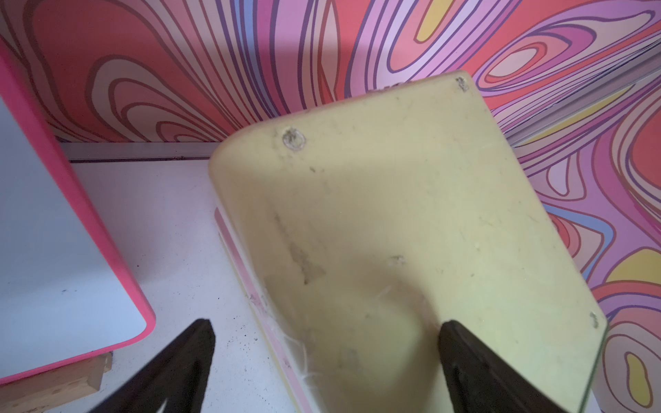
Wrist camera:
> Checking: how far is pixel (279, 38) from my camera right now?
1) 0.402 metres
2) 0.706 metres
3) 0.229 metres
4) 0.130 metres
3
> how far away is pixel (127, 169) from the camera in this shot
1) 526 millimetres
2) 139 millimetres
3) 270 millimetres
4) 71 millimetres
3
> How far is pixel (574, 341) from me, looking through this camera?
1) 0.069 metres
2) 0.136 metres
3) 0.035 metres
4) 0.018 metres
2
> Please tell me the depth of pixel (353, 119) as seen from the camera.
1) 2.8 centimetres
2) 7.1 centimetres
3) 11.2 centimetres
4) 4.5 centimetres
3
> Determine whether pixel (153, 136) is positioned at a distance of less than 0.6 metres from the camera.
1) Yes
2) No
1
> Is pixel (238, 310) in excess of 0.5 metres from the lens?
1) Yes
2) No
2
